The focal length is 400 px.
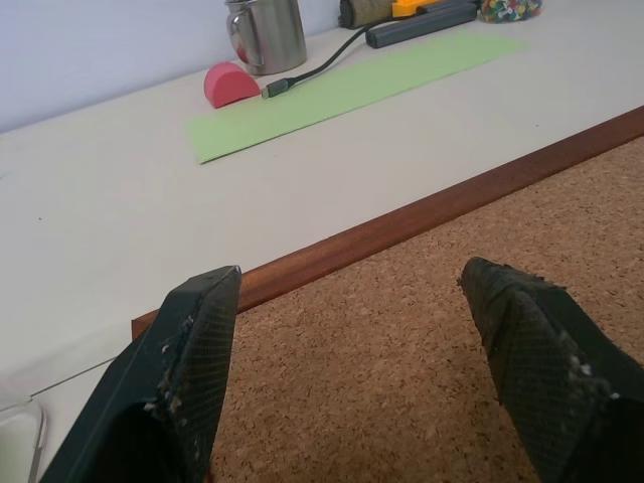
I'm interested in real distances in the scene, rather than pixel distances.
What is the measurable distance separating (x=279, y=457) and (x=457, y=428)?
4.7 centimetres

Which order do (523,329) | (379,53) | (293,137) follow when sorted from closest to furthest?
(523,329), (293,137), (379,53)

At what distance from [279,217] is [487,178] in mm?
99

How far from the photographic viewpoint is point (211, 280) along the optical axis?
0.099 meters

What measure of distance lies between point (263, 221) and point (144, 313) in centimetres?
6.9

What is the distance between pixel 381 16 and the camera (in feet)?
1.618

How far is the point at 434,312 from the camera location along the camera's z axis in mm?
129

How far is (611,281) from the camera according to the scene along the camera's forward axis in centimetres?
12.5

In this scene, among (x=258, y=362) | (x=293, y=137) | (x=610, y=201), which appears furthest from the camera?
(x=293, y=137)

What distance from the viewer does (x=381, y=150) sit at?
232 mm

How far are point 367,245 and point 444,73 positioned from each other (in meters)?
0.224

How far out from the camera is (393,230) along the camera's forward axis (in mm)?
161

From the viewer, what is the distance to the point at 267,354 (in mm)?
129

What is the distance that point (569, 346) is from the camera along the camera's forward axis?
6.3 cm

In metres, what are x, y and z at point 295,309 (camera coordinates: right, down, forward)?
(-0.009, 0.023, 0.142)

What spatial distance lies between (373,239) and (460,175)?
6.6 cm

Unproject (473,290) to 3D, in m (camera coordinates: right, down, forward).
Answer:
(0.040, 0.012, 0.103)

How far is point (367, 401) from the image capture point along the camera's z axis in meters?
0.110

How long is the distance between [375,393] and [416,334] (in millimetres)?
23

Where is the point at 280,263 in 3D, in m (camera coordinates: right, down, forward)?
(-0.016, 0.007, 0.160)

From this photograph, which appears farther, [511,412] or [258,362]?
[258,362]

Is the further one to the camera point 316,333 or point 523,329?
point 316,333

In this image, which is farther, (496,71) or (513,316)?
(496,71)
